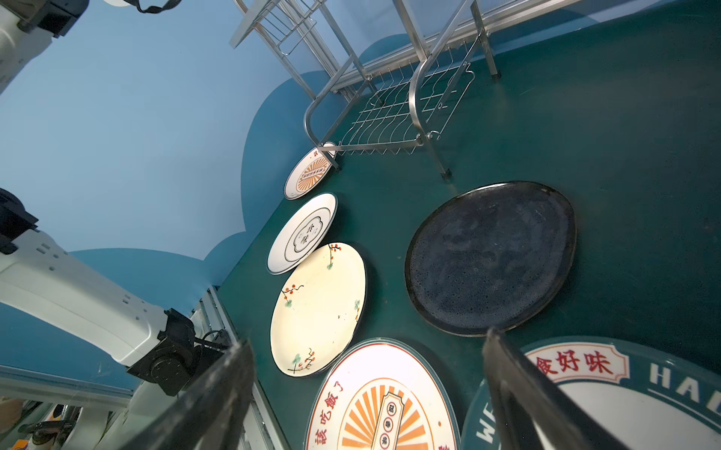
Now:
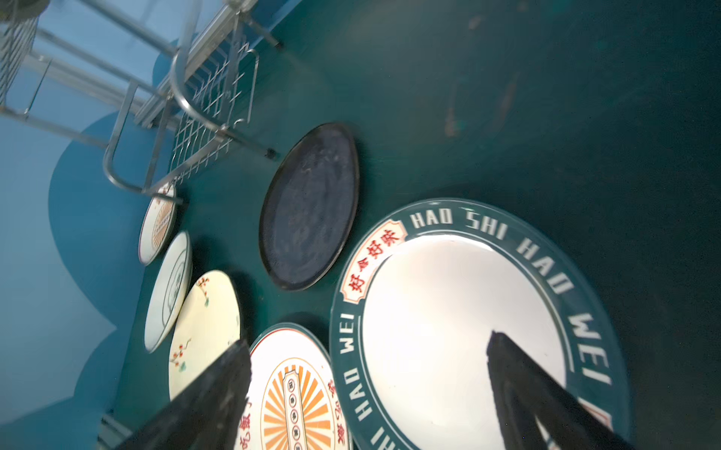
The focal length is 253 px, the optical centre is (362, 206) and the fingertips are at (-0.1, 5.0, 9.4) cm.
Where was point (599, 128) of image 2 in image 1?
out of view
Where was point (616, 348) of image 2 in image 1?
out of view
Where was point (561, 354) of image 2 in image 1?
out of view
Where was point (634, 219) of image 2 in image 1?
out of view
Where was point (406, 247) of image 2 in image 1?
[619, 389]
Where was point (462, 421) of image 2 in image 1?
out of view
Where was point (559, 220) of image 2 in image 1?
out of view
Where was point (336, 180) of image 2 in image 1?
[531, 249]
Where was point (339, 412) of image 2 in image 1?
out of view
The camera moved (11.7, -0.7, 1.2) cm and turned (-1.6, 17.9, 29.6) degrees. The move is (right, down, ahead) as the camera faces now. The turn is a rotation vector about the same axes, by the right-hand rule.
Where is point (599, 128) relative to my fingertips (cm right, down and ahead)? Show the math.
In image 1: out of view, so can't triangulate
Depth by eye ≈ 17.4 cm
Right of the camera ≈ 16.4 cm
Down from the camera ≈ -5.0 cm
From the fingertips = (right, down, depth) - fingertips = (16.4, -5.0, 17.4) - (-0.1, 5.0, 9.4) = (16.5, -10.0, 8.0) cm
Would the fingertips close on that exact spot? no
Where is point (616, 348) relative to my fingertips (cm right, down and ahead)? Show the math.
In image 1: out of view, so can't triangulate
Depth by eye ≈ 12.9 cm
Right of the camera ≈ 13.0 cm
Down from the camera ≈ 6.9 cm
From the fingertips = (right, down, depth) - fingertips = (13.0, 6.9, 12.9) - (-0.1, 5.0, 9.4) = (13.1, 1.9, 3.5) cm
Would the fingertips close on that exact spot? no
